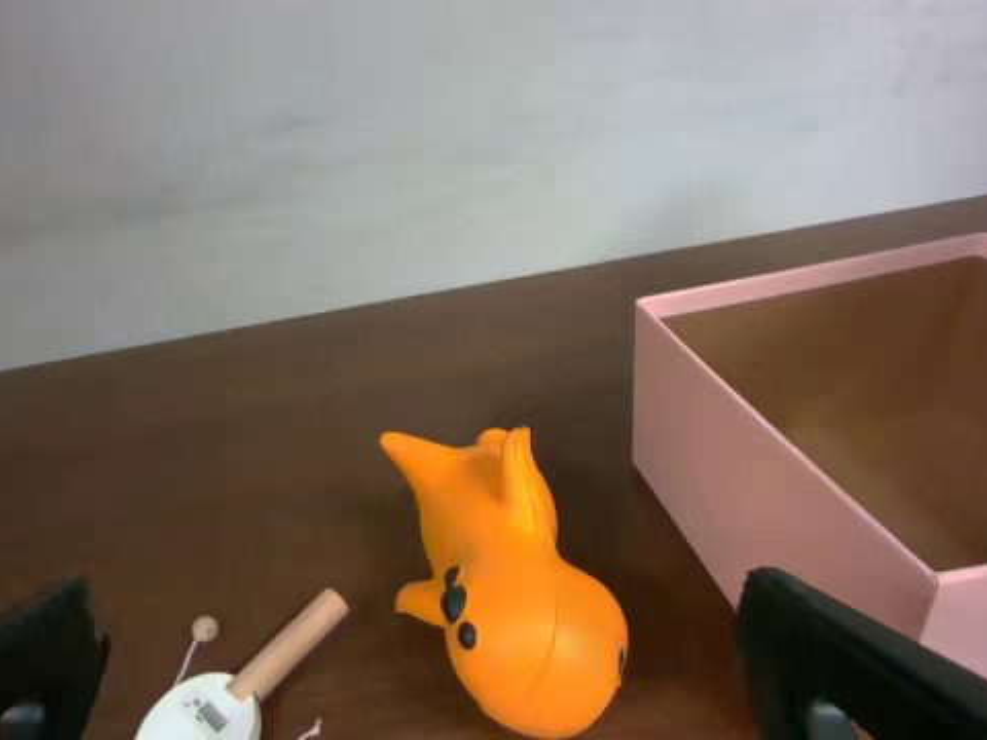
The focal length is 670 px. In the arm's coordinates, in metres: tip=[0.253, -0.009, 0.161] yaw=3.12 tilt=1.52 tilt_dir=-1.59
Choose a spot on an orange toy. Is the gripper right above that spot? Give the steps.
Orange toy: at (531, 617)
Where the gripper would land: below the picture
Error right in the picture: about 0.021 m
Error up in the picture: about 0.087 m
Picture right, in the arm's axes = (cos(yaw), sin(yaw)) = (cos(3.12), sin(3.12)) = (-1.000, 0.022)
Picture up, in the arm's axes = (-sin(yaw), cos(yaw)) = (-0.022, -1.000)
Move = error right * picture right + error up * picture up = 0.021 * (-1.000, 0.022) + 0.087 * (-0.022, -1.000) = (-0.023, -0.087) m
Target = tip + move = (0.253, -0.009) + (-0.023, -0.087) = (0.230, -0.096) m
Length of the move = sqrt((-0.023)^2 + (-0.087)^2) = 0.090 m
Lined up (within 0.02 m)? 0.090 >= 0.02, so no
